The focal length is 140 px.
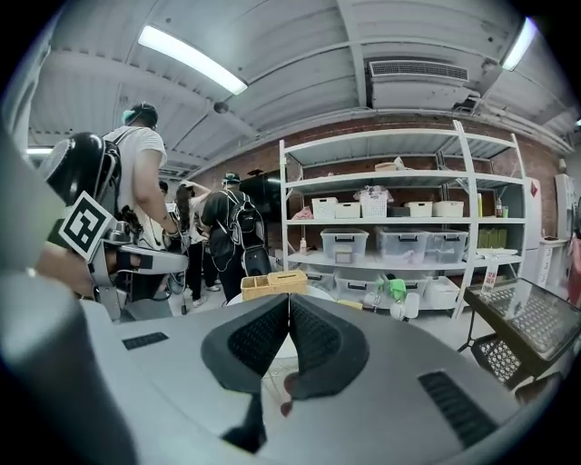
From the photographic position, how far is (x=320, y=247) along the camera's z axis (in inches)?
78.59

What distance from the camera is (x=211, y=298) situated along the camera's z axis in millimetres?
1643

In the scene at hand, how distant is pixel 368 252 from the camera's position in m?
1.490

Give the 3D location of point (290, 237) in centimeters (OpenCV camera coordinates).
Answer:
(-2.8, 6.9, 219.2)

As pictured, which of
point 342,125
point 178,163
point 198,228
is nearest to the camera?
point 198,228

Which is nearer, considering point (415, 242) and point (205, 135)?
point (415, 242)

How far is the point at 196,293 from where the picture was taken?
143.1 centimetres

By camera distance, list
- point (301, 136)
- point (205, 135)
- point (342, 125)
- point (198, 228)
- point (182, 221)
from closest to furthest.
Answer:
point (182, 221) → point (198, 228) → point (342, 125) → point (301, 136) → point (205, 135)

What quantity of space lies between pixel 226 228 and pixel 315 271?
105.2 centimetres

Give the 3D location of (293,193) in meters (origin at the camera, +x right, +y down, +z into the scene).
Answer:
(0.016, -0.629, 2.147)

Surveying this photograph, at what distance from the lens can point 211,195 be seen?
1143 millimetres

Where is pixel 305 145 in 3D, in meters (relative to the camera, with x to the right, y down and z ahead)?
(0.139, -0.952, 1.347)

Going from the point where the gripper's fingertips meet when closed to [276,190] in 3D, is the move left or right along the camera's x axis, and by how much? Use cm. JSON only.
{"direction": "left", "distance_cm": 20.3}

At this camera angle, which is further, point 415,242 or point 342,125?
point 342,125

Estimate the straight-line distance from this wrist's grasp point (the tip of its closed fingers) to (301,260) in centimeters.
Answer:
141.4

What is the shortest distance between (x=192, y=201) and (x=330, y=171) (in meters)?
1.814

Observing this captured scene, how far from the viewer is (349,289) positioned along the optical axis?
3.891 feet

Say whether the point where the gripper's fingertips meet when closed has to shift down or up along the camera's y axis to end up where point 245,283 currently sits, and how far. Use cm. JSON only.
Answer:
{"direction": "down", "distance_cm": 19.9}

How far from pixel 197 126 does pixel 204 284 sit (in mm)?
2941

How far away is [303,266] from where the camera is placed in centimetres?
164.3

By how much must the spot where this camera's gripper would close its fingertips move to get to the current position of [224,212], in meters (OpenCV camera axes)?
(-0.593, -0.232, 1.029)

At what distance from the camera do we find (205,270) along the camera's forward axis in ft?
6.296

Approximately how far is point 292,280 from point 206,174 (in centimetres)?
406.8

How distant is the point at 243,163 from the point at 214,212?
201.2 centimetres

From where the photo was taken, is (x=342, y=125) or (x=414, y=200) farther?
(x=342, y=125)

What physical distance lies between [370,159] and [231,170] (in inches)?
109.38

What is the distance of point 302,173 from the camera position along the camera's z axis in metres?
2.024
